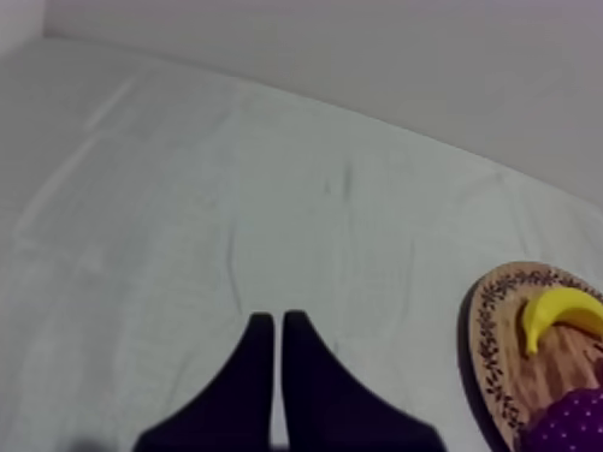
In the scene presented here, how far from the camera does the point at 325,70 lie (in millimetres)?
645

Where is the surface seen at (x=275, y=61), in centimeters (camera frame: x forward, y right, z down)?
(64.3, -3.6, -23.7)

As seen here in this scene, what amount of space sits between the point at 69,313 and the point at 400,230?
330mm

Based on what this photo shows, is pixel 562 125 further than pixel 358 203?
Yes

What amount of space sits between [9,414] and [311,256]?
27.9cm

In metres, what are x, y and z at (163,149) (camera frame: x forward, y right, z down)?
(0.472, -0.145, -0.081)

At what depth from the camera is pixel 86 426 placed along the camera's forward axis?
248mm

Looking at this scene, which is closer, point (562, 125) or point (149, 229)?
point (149, 229)

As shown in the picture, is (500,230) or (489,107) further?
(489,107)

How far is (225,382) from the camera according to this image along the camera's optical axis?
84 millimetres

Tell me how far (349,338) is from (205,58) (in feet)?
1.549

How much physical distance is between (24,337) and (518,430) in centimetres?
37.4

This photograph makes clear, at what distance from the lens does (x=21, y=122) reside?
442 mm

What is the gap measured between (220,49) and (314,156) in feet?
0.775

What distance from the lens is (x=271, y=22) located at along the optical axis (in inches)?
23.97

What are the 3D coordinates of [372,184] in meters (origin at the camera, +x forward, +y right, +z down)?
(0.534, 0.082, -0.048)

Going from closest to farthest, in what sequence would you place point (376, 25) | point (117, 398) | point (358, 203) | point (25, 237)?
point (117, 398), point (25, 237), point (358, 203), point (376, 25)

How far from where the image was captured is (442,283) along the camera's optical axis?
1.441 ft

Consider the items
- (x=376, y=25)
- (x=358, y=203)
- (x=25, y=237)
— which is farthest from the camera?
(x=376, y=25)

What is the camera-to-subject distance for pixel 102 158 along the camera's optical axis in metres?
0.436

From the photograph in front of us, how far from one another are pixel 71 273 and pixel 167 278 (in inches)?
3.04

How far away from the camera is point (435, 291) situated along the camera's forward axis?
0.427m

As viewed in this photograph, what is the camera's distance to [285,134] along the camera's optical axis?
0.560 metres
